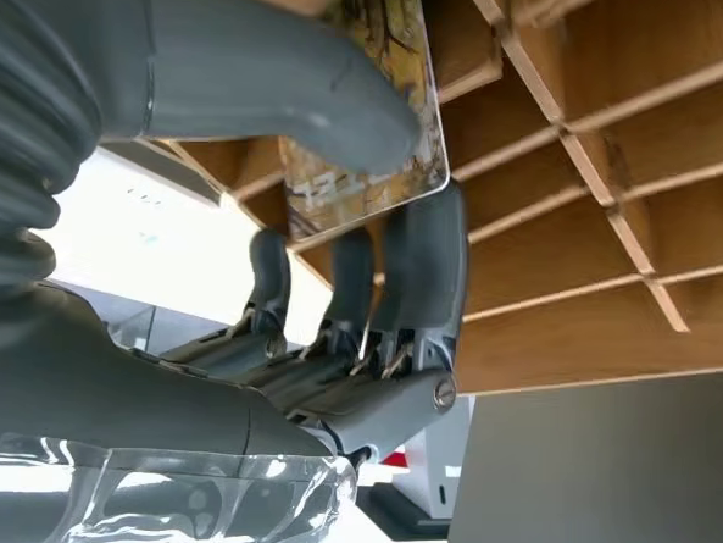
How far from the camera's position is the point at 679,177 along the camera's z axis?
99 mm

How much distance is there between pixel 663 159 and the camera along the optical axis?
10.2 cm

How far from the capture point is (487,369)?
183mm

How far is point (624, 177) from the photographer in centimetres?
10.7

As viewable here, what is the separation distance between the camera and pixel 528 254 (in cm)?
15.1

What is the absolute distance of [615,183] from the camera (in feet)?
0.357

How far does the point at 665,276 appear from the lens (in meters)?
0.118

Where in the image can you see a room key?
[367,112]

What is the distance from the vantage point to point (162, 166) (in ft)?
0.883
